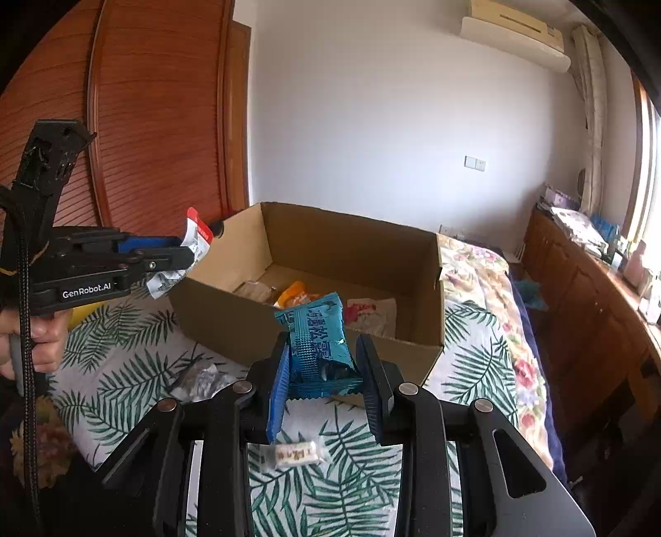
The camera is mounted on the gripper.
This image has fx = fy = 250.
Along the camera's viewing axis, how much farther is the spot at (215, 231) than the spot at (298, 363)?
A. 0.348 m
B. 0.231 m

B.

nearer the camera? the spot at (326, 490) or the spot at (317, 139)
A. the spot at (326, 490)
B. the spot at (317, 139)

A.

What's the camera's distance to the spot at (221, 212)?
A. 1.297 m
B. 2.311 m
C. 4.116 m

A.

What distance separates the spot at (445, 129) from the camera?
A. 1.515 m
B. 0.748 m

A.

